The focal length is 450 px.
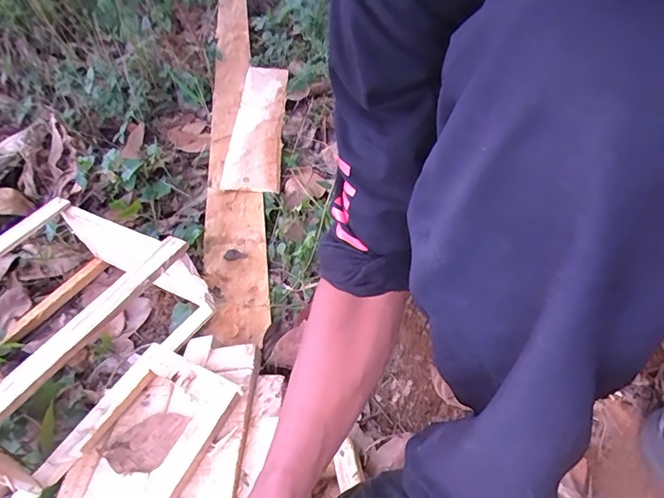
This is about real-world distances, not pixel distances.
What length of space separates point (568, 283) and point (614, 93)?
0.230 feet

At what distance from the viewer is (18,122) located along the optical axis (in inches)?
48.14

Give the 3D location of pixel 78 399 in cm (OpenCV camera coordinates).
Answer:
(-34.5, 20.4, 61.7)

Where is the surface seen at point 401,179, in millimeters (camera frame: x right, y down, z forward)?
(47, -47, 309)

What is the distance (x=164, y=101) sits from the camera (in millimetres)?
1302

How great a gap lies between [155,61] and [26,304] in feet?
2.78

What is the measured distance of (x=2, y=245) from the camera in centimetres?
64.9

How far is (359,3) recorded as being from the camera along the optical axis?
0.25 m

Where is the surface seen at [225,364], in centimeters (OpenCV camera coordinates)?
(-13.9, 15.1, 59.5)

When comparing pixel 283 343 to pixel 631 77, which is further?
pixel 283 343

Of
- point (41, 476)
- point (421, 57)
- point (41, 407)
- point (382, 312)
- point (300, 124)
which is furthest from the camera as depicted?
point (300, 124)

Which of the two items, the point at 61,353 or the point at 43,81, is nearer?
the point at 61,353

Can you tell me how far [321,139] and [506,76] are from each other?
96.3cm

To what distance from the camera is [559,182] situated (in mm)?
165

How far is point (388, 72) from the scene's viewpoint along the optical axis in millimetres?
266

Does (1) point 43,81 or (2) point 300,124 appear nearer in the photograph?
(2) point 300,124

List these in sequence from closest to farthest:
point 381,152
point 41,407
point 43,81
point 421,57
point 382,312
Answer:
1. point 421,57
2. point 381,152
3. point 382,312
4. point 41,407
5. point 43,81

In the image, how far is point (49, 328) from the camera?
71.5cm

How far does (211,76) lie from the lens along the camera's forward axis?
134.6 centimetres

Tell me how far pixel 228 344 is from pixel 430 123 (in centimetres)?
47.1

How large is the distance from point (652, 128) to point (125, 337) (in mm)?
709

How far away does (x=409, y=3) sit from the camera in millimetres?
237

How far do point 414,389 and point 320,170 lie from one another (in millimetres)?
552
